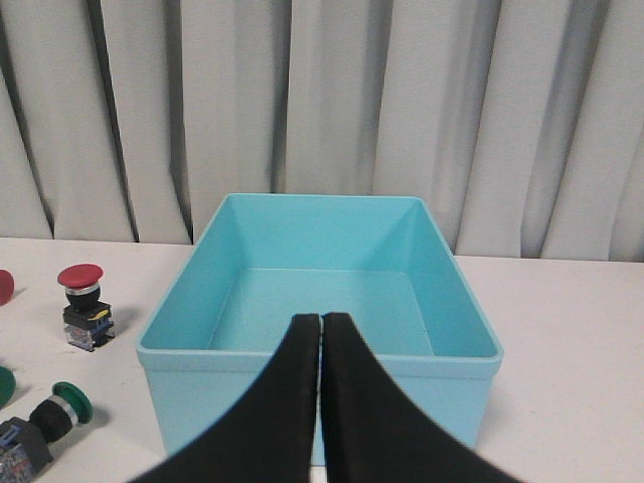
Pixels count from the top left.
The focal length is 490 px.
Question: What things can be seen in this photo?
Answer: A light blue bin, red and green push buttons, a pale curtain, a white tabletop and a dark gripper

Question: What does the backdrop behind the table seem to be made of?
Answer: It seems to be made of fabric, hanging in folds like a curtain.

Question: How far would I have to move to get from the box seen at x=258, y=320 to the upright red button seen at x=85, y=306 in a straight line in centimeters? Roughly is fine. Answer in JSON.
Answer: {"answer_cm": 16}

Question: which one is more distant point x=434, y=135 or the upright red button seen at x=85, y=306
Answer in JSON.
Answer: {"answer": "point x=434, y=135"}

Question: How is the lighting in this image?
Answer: The scene is brightly and evenly lit, with only soft shadows.

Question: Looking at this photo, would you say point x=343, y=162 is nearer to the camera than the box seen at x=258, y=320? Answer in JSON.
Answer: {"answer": false}

